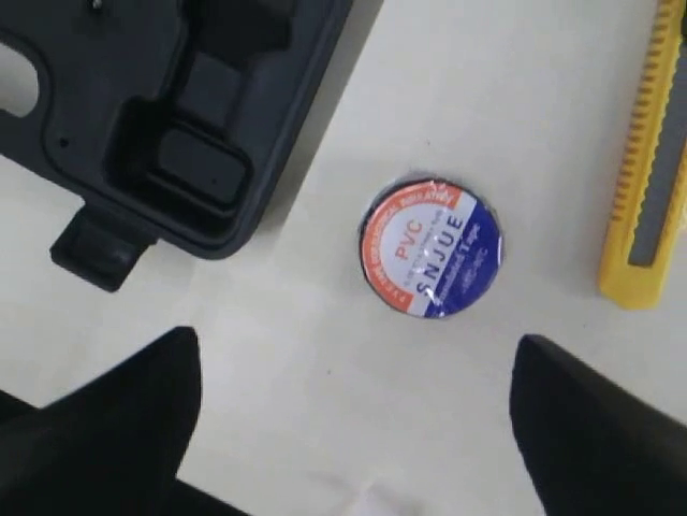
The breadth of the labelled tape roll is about 5cm.
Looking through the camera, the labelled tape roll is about 20cm away.
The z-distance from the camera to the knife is 19cm.
